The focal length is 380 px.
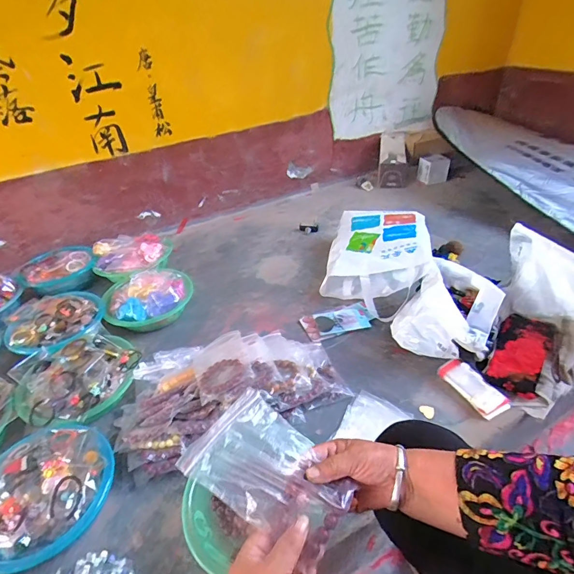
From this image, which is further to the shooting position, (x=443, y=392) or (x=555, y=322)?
(x=555, y=322)

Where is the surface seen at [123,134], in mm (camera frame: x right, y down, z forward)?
(-540, -505, 1267)

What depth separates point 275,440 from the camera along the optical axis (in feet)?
1.408

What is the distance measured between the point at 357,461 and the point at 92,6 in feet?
4.408

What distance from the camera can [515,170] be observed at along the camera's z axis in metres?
1.423

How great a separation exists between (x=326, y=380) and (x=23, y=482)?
1.849ft

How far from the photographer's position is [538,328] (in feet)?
2.802

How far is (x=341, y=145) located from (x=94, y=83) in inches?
39.90

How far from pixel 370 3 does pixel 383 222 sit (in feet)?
3.401

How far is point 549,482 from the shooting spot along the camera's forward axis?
0.358 m

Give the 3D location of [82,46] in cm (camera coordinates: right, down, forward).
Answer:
(-59.2, -69.9, 111.4)

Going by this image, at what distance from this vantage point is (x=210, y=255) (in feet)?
4.405

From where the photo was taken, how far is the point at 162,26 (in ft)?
5.255

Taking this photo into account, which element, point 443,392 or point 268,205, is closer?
point 443,392

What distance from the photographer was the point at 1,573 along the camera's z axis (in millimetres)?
546

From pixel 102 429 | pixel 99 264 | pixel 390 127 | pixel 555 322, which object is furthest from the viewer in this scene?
pixel 390 127

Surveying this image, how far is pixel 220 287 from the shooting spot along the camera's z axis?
1189mm

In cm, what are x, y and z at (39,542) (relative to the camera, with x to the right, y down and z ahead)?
(-36.8, 38.0, 57.1)

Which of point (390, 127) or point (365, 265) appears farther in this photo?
point (390, 127)

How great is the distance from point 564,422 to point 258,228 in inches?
43.63

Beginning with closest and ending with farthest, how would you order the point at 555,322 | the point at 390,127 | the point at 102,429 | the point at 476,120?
the point at 102,429
the point at 555,322
the point at 476,120
the point at 390,127

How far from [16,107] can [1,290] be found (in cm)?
52.4

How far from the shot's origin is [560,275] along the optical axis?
32.13 inches
